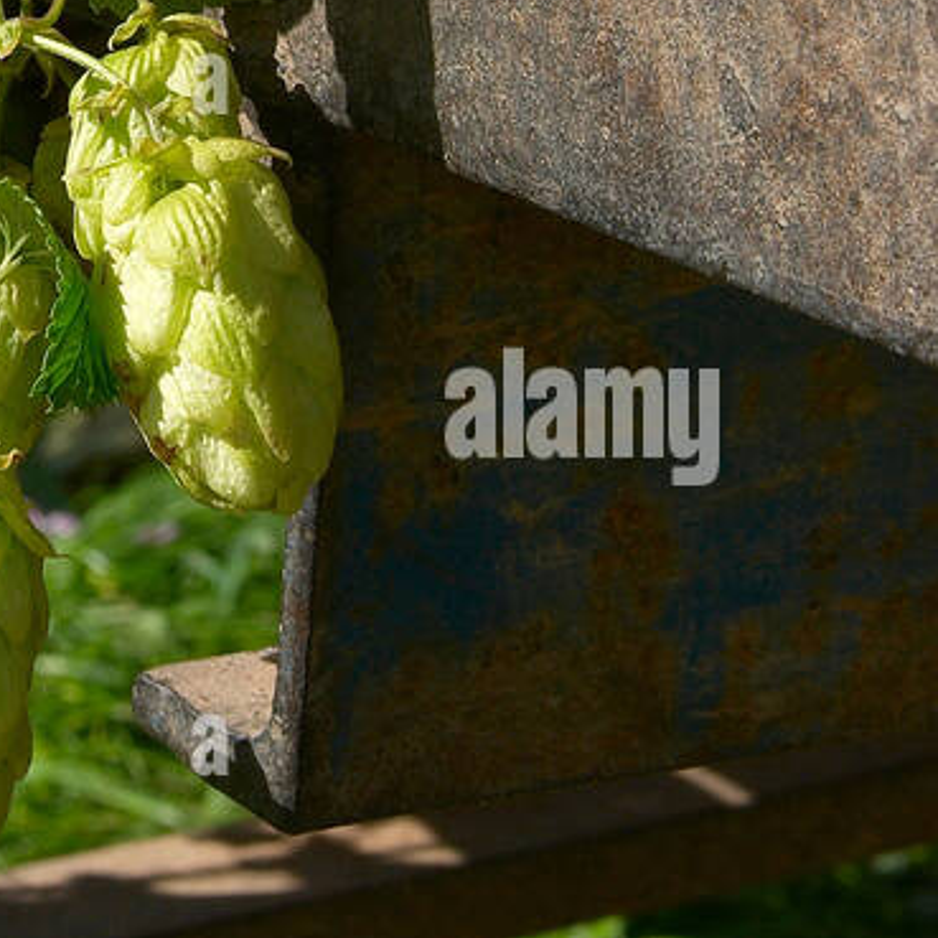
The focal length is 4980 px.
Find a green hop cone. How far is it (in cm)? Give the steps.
Pixel: (224, 334)
Edges: (194, 148), (255, 509)
Size in the image = sqrt((255 - 194)^2 + (509 - 148)^2) = 366 px
True size ≈ 4.6 cm
Depth = focal length * true size / size in the image = 4980 * 4.6 / 366 = 62.6 cm
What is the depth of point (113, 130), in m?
0.651
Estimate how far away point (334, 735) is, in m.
0.760
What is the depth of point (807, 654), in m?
0.825
